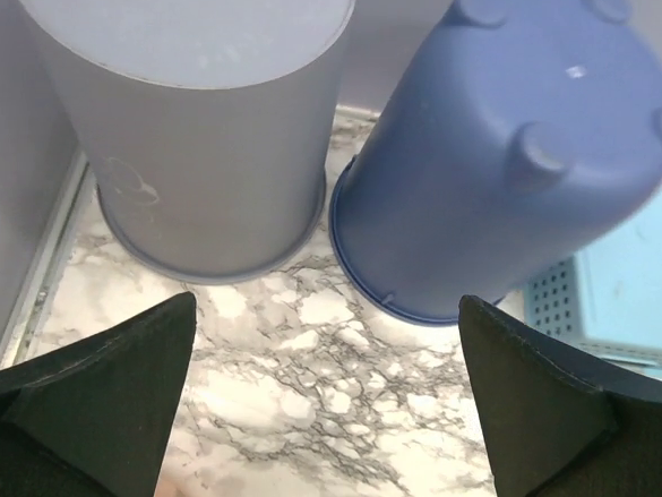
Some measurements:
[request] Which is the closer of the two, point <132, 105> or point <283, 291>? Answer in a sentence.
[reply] The nearer one is point <132, 105>.
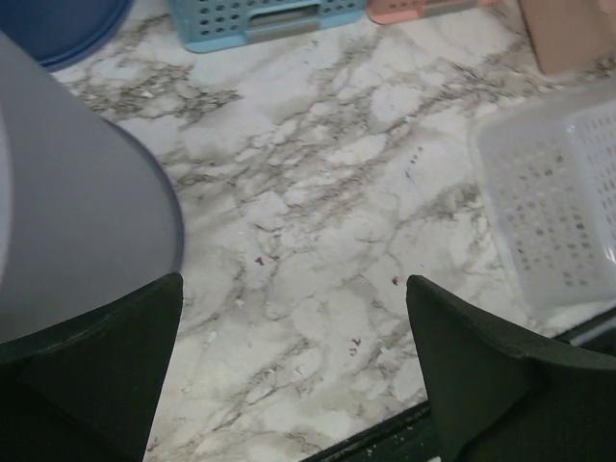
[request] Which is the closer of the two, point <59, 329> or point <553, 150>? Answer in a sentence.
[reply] The nearer one is point <59, 329>.
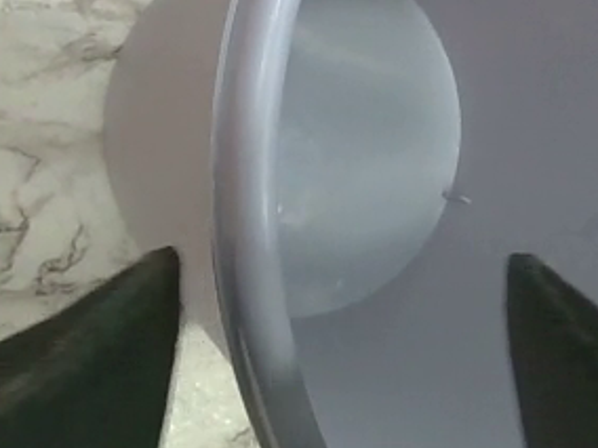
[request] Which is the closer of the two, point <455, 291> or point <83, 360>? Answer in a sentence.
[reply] The nearer one is point <83, 360>.
